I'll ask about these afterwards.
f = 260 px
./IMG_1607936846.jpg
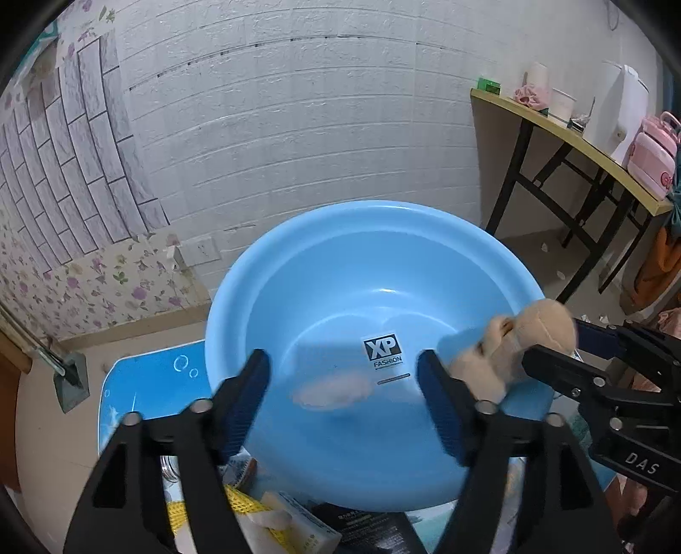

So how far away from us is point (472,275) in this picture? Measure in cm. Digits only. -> 23.0
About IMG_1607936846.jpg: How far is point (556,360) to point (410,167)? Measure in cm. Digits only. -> 71.1
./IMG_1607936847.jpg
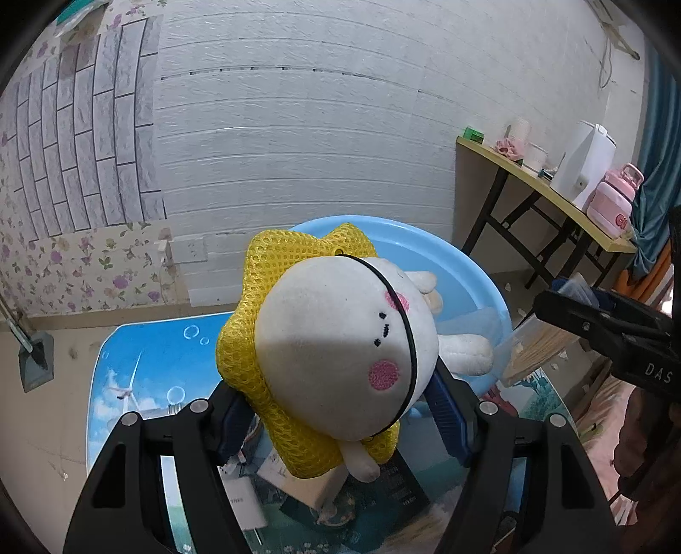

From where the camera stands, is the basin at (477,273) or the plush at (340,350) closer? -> plush
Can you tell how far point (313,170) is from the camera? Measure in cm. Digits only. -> 66.4
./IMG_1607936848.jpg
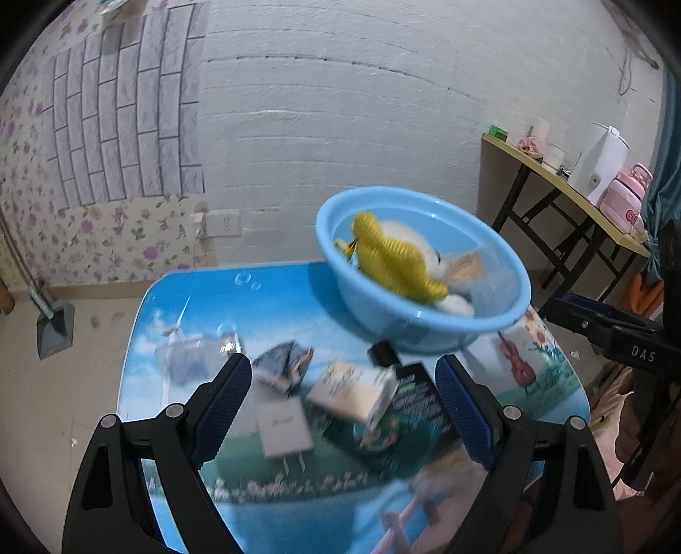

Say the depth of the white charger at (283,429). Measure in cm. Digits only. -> 17.1
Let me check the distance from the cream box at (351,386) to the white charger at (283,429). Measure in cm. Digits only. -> 6.3
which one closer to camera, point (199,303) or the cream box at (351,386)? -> cream box at (351,386)
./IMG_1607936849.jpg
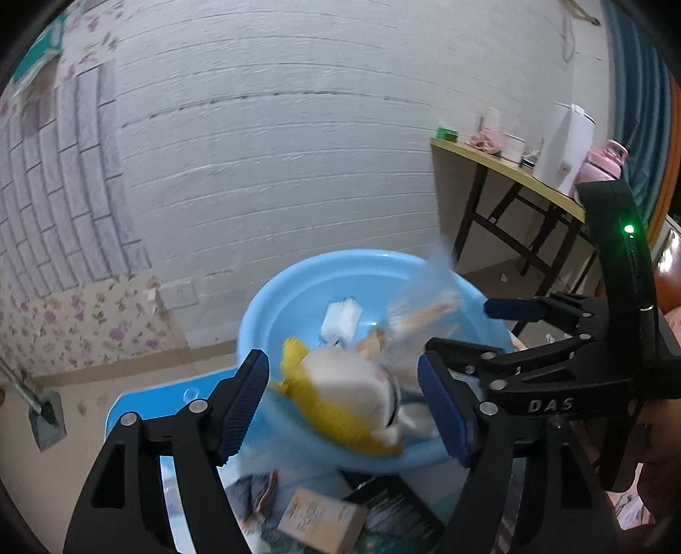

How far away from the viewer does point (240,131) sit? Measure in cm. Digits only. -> 49.9
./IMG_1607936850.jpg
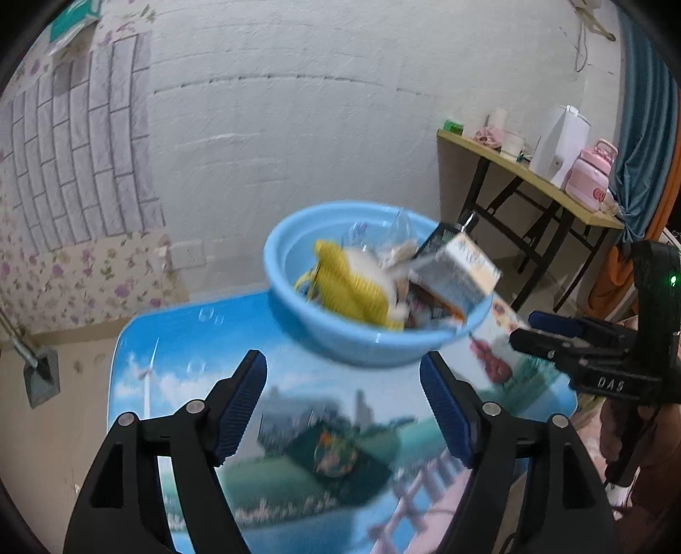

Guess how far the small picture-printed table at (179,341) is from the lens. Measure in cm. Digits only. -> 26.2
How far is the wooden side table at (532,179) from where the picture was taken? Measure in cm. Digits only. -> 48.1
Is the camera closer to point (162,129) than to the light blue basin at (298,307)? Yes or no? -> No
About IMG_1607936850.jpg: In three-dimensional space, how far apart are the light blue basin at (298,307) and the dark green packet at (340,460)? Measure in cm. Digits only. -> 13.7
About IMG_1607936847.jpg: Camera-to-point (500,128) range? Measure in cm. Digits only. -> 69.4
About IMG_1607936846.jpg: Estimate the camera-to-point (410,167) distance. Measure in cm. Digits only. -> 68.9
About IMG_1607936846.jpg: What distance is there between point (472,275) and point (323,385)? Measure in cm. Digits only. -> 17.2
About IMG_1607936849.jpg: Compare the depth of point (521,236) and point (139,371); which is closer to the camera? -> point (139,371)
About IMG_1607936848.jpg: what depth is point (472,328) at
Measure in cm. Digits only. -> 18.0
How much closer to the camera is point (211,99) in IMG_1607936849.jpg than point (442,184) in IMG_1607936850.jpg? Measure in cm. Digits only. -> 48.7
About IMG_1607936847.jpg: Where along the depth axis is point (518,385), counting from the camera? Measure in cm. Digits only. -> 27.0
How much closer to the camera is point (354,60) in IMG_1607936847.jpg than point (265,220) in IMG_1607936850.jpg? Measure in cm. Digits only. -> 29.6
